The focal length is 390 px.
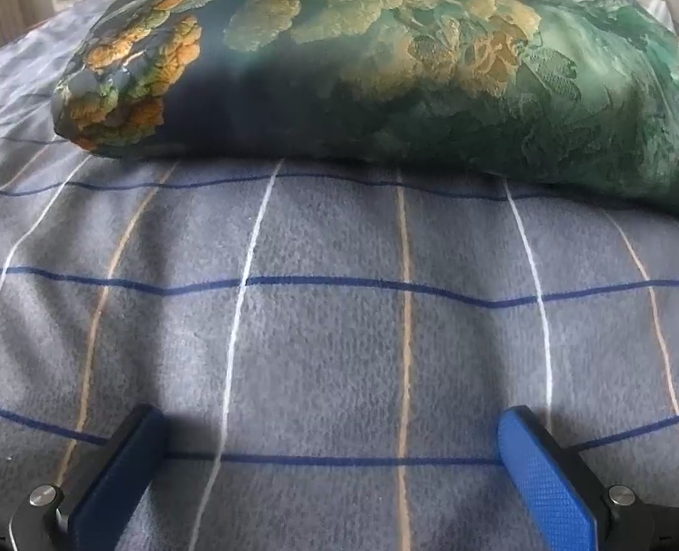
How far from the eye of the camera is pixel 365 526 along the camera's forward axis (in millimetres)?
77

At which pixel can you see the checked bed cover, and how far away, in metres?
(334,362), 0.100 metres

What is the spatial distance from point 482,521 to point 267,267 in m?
0.09

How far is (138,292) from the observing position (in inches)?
4.41

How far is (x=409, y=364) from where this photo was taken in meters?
0.10

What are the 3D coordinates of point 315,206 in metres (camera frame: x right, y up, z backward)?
(-0.008, 0.023, -0.131)

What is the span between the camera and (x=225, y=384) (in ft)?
0.32

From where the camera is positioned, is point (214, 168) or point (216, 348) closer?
point (216, 348)

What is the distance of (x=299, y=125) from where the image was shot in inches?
4.86

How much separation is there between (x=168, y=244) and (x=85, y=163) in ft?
0.27

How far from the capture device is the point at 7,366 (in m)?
0.09

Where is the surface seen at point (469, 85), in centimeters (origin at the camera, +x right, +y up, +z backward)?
(4.0, 5.9, -10.7)

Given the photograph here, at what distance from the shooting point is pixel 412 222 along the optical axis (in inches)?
5.06

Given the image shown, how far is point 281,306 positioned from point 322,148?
6.0cm

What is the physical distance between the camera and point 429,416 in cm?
9.3

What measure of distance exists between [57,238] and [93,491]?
0.10 meters
